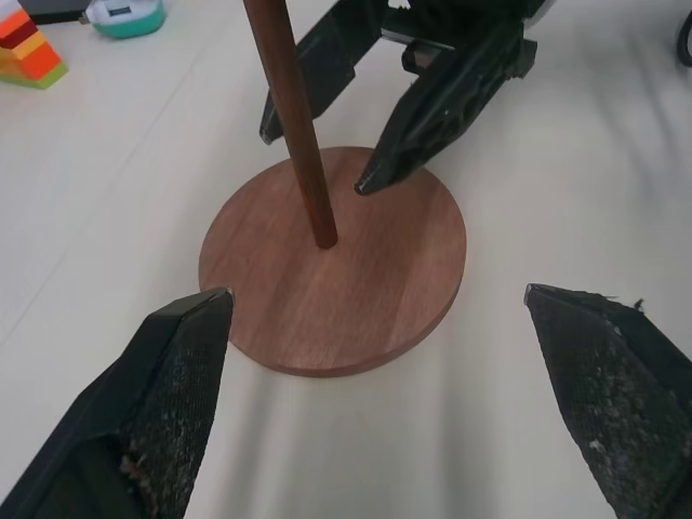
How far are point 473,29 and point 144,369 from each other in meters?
0.143

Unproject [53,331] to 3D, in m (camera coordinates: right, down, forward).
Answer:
(-0.158, 0.038, 0.227)

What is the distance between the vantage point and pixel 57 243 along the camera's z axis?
0.267m

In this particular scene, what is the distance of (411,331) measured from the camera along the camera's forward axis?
184mm

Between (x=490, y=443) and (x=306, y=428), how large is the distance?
0.073 metres

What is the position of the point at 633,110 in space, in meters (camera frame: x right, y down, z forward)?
(0.172, -0.090, 0.253)

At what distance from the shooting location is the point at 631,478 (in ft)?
0.217

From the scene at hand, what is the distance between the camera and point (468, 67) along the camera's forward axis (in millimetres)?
132

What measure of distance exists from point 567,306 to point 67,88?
0.462 metres

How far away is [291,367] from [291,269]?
0.164 feet

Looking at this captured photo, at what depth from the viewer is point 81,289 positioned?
24.1 cm

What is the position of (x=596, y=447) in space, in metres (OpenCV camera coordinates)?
(0.045, 0.034, 0.076)

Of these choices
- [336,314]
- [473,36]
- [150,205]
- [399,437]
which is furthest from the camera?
[150,205]

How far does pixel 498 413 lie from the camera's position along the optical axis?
16.8 cm

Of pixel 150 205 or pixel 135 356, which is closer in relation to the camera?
pixel 135 356

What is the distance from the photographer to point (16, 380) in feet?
0.699

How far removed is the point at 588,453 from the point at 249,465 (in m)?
0.135

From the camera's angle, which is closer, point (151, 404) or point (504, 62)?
point (151, 404)

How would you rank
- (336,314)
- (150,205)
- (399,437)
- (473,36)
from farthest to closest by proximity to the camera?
1. (150,205)
2. (336,314)
3. (399,437)
4. (473,36)

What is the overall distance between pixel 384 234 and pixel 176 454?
160 millimetres

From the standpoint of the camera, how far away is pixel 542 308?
94 millimetres

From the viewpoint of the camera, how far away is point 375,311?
7.54 inches

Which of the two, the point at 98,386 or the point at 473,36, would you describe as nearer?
the point at 98,386
